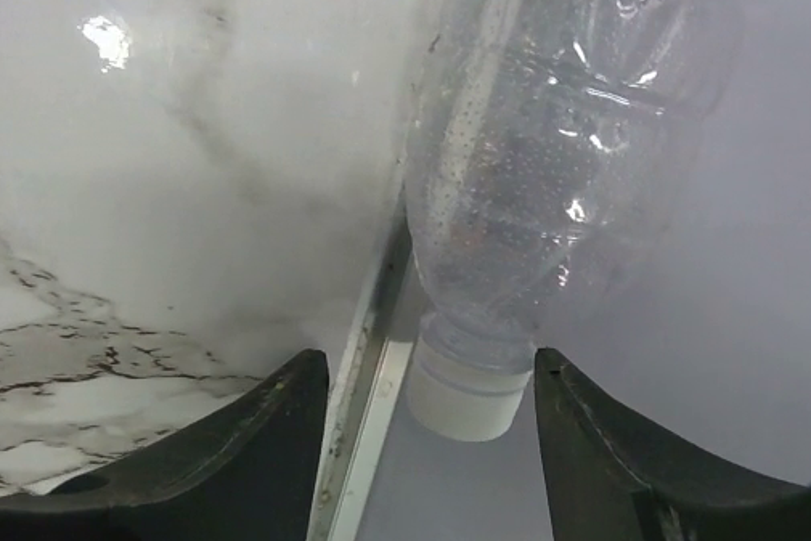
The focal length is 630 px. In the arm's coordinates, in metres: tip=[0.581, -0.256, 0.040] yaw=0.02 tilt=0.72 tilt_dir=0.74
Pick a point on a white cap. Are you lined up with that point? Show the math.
White cap: at (461, 402)
Going straight down, the gripper lands at: (428, 361)
Offset right in the picture ≈ 0.004 m
Offset up in the picture ≈ -0.009 m
Picture right, in the arm's axes = (cos(yaw), sin(yaw)) = (cos(0.02), sin(0.02)) = (1.000, 0.020)
Picture up, in the arm's axes = (-sin(yaw), cos(yaw)) = (-0.020, 1.000)
Move = offset right * picture right + offset up * picture up = 0.004 * (1.000, 0.020) + (-0.009) * (-0.020, 1.000) = (0.004, -0.009) m
Goal = tip + move = (0.581, -0.256) + (0.004, -0.009) = (0.585, -0.265) m
Length of the move = sqrt(0.004^2 + (-0.009)^2) = 0.010 m
Lined up (within 0.02 m)? 0.010 < 0.02, so yes
